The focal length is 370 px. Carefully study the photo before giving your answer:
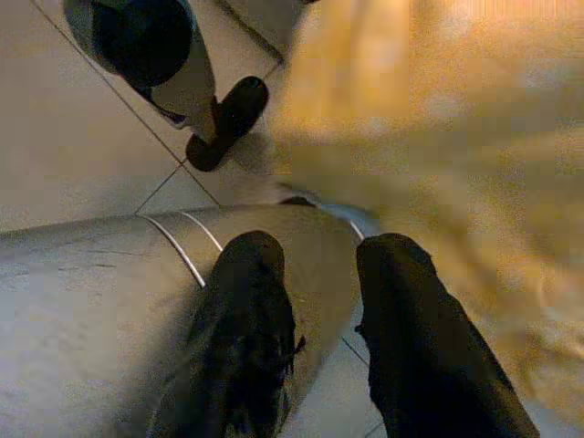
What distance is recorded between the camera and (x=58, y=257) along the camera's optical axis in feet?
0.304

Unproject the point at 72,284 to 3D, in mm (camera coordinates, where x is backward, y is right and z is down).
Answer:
(-88, -52, 16)

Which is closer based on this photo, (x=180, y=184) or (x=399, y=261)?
(x=399, y=261)

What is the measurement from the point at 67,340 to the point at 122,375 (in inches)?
0.54

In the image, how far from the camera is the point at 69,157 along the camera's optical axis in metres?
0.665

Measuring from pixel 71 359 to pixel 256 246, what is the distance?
1.78 inches

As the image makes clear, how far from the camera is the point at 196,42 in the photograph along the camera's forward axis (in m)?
0.331

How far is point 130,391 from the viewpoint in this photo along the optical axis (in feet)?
0.264

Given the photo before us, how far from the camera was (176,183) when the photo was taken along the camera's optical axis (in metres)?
0.637

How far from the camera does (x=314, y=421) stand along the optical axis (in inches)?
23.61

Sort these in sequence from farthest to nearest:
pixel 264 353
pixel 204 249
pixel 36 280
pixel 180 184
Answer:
pixel 180 184
pixel 204 249
pixel 36 280
pixel 264 353

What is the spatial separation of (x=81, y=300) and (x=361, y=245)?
0.220 feet

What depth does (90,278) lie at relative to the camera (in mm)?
91

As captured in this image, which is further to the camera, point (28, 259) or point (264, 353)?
point (28, 259)

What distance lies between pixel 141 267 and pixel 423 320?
7.2cm

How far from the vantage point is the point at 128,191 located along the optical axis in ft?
2.134

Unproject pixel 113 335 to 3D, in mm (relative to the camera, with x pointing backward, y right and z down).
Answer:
(-84, -40, 27)

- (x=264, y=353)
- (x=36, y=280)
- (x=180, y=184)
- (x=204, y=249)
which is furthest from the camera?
(x=180, y=184)

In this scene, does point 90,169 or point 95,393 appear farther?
point 90,169

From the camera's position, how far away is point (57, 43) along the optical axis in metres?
0.663

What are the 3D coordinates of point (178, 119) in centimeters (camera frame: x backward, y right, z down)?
(-43.3, -13.3, -11.1)
